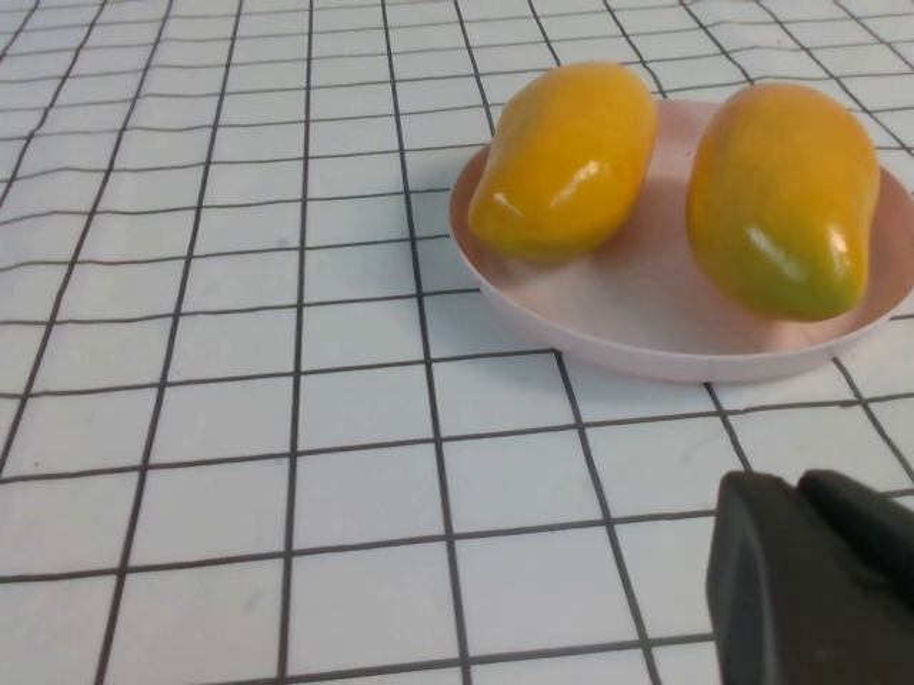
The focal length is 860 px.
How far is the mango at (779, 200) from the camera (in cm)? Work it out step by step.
Actual size: about 6.4 cm
Edges: (687, 190), (874, 212)
Size in pixels = sqrt((874 - 687)^2 + (212 - 190)^2) = 188 px
Depth = focal length * actual size / size in pixels = 860 * 6.4 / 188 = 29.3 cm
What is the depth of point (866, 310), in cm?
31.4
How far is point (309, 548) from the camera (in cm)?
25.9
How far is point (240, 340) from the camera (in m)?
0.332
